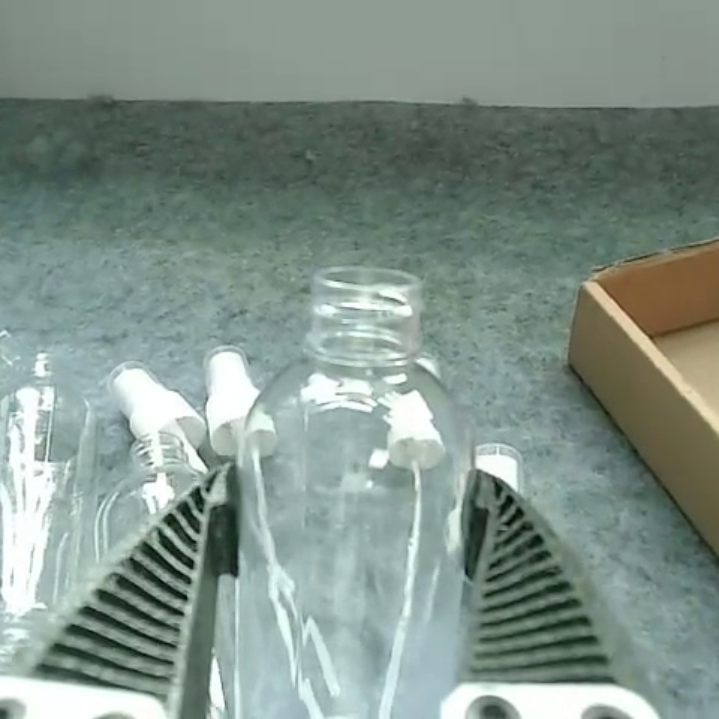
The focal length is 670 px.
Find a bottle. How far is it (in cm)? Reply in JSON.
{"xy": [351, 562], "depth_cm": 11.7}
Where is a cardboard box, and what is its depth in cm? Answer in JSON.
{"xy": [688, 336], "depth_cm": 27.0}
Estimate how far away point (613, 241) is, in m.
0.318
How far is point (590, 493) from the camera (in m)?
0.225
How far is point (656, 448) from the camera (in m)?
0.221
